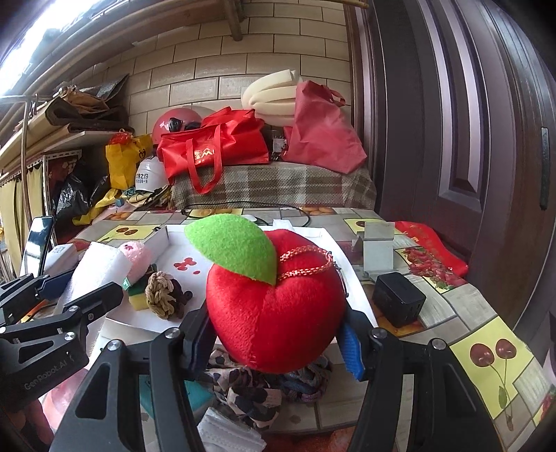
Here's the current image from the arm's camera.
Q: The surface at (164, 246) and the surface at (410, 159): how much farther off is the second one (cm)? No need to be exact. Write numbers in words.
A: Twenty-nine centimetres.
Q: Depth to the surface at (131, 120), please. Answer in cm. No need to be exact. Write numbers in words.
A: Eighty-eight centimetres.
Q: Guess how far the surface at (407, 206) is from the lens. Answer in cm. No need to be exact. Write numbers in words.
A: Seventy-one centimetres.
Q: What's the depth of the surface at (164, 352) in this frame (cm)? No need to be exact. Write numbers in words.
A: Six centimetres.
